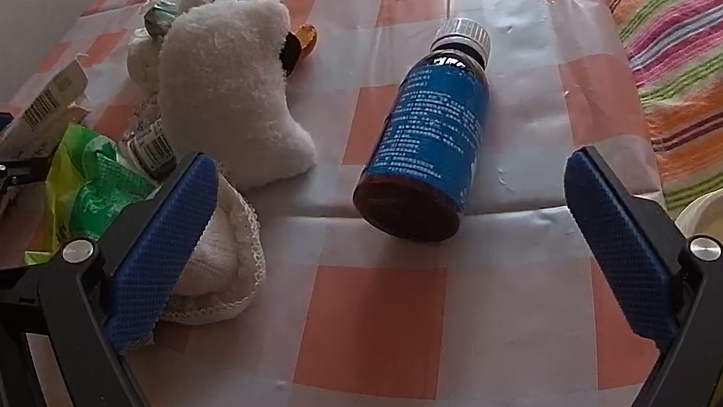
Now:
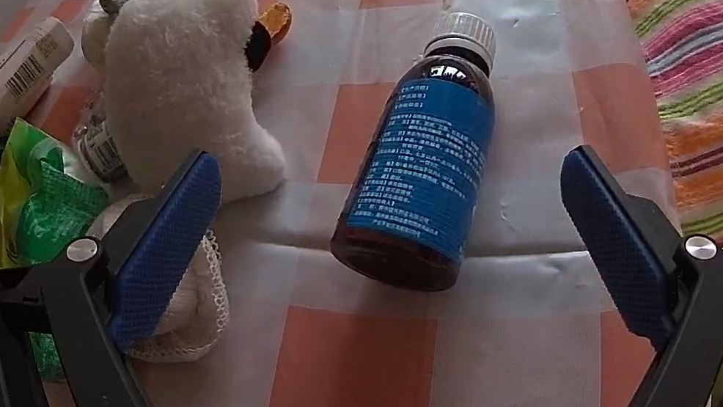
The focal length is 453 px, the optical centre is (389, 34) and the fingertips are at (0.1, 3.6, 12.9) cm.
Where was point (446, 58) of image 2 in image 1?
[447, 52]
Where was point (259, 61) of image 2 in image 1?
[291, 67]
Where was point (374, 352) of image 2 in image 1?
[393, 299]
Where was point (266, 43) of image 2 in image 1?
[297, 52]
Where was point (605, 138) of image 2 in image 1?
[588, 115]
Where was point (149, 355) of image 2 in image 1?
[190, 316]
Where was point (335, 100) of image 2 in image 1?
[356, 100]
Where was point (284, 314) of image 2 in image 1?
[313, 274]
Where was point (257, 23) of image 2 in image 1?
[289, 34]
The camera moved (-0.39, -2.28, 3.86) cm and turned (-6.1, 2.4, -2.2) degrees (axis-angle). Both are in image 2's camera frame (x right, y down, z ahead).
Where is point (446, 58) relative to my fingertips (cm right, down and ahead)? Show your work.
In image 1: (447, 52)
Lens distortion: small
Corrected for the turn = (447, 52) rotated by (6.1, -2.4, 2.2) degrees = (428, 6)
Disparity in y = 6 − 58 = -52 px
Pixels from centre = 6 − 34 = -28 px
Depth = (focal length × move down − pixels from centre × move ahead) / disparity = (453 × (-2.28) − (-28) × 3.86) / (-52) = (-1032.84 − (-108.08)) / (-52) = -924.76 / (-52) = 17.8 cm
Right of the camera = (x − centre x) × depth / focal length = (446 − 389) × 17.8 / 453 = 2.2 cm
Down from the camera = (y − centre y) × depth / focal length = (58 − 34) × 17.8 / 453 = 0.9 cm
Offset = (right, down, depth) − fingertips = (2.2, 0.9, 17.8) − (0.1, 3.6, 12.9) = (2.1, -2.7, 4.9) cm
Between the fingers? no
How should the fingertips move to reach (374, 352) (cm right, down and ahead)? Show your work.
In image 1: (393, 299)
Lens distortion: too large to triangulate
Depth ≈ 12.9 cm
Right of the camera ≈ -0.5 cm
Down from the camera ≈ 11.1 cm
Offset = (right, down, depth) − fingertips = (-0.5, 11.1, 12.9) − (0.1, 3.6, 12.9) = (-0.6, 7.5, 0.0) cm
Between the fingers? no
